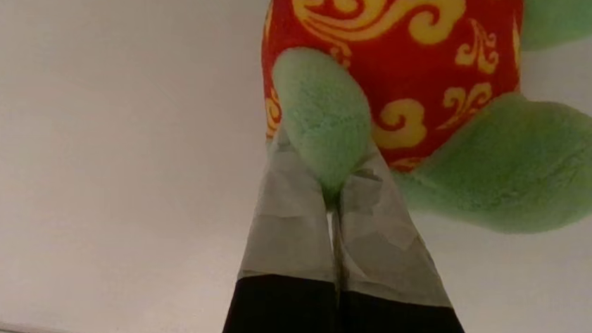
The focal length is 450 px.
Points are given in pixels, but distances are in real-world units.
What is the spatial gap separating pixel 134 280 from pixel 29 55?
0.11 meters

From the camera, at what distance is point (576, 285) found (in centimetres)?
16.1

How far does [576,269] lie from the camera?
0.16 meters

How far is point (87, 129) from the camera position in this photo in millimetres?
185

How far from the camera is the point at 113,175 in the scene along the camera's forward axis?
0.18 m

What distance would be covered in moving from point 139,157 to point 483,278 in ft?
0.46

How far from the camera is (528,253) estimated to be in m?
0.16

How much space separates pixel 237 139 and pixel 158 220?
45mm

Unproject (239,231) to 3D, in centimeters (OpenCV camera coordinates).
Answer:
(-2.2, 2.5, 17.6)

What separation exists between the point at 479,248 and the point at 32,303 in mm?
178

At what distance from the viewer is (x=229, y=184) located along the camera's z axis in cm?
17.7

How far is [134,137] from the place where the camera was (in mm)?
182

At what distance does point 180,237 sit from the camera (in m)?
0.18

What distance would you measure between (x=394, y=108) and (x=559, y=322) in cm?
10.0

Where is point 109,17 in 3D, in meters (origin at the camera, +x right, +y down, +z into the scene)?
(-0.079, -0.063, 0.186)

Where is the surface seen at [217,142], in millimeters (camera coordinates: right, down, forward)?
(-31, -10, 178)

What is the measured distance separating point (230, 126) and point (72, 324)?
104mm

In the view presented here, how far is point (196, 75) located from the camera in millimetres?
181
